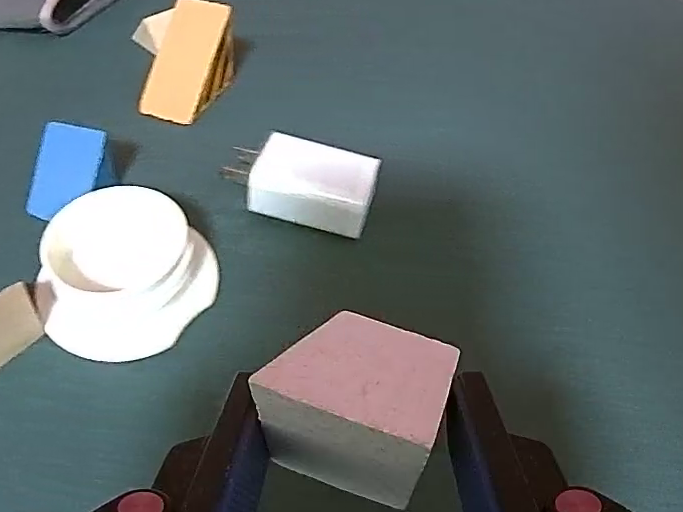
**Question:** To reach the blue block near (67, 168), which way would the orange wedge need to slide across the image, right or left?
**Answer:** Left.

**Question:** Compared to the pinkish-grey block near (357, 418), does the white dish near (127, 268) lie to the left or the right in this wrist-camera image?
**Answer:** Left.

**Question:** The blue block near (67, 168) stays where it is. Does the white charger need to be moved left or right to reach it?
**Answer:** Left.

